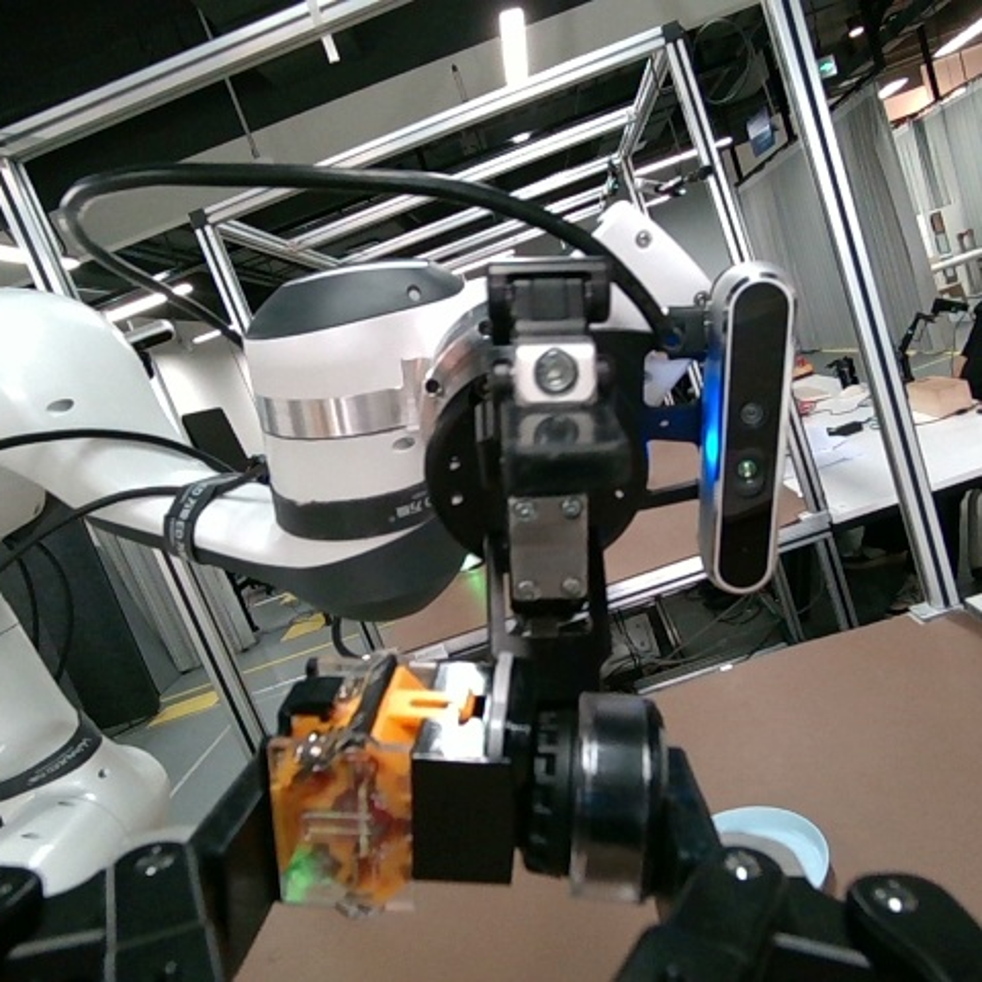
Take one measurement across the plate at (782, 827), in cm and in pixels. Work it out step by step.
Real size ≈ 12.8 cm
Edge pixels: (733, 809), (830, 863)
Size in the image = √((830 − 733)² + (863 − 809)²) = 111 px
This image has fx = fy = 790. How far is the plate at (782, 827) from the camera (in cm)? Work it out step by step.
Distance from the camera = focal length × real size ÷ size in the image = 790 × 12.8 ÷ 111 = 91.1 cm
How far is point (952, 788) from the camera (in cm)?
87.8
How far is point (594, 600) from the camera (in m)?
0.218
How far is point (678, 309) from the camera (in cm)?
24.2
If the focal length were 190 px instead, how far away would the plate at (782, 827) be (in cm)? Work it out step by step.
Distance from the camera = focal length × real size ÷ size in the image = 190 × 12.8 ÷ 111 = 21.9 cm
